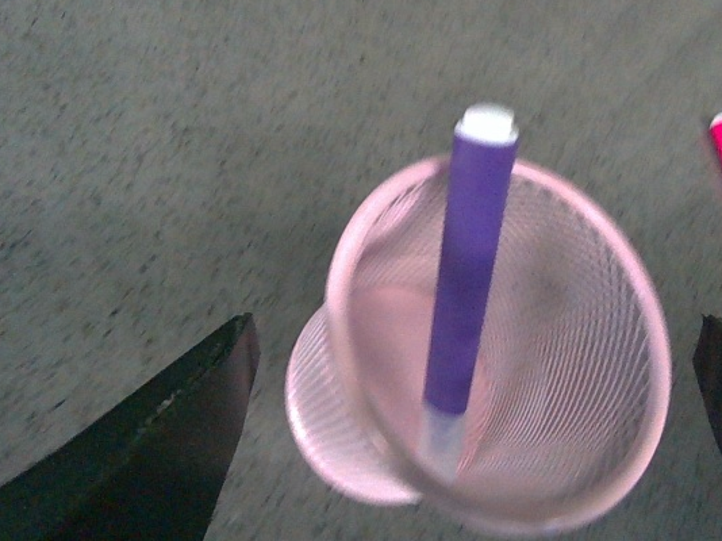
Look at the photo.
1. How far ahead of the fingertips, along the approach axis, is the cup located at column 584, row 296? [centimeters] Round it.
5 cm.
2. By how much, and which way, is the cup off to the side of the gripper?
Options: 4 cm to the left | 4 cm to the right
4 cm to the right
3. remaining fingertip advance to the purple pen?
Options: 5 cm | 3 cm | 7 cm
3 cm
